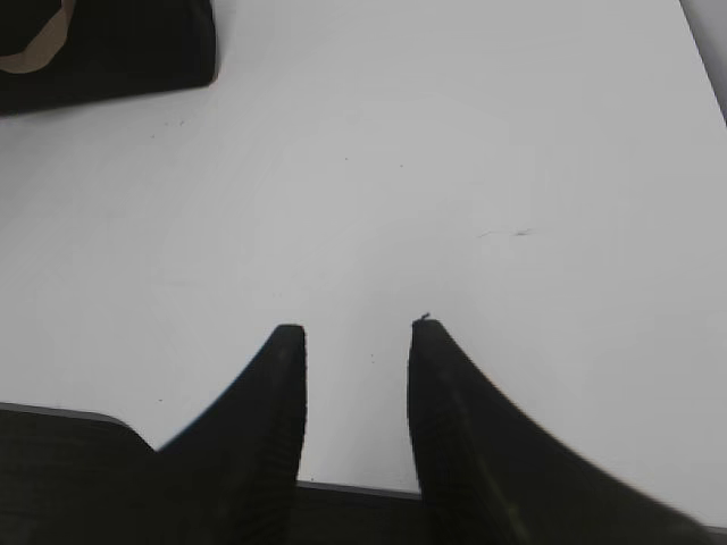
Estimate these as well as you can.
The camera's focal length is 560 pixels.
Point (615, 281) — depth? 37.8cm
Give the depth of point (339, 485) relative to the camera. 30.6cm
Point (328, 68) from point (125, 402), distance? 31.2cm
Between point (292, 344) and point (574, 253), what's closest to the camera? Point (292, 344)
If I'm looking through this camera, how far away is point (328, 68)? 48.5cm
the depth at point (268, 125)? 44.8cm
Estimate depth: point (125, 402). 32.8cm
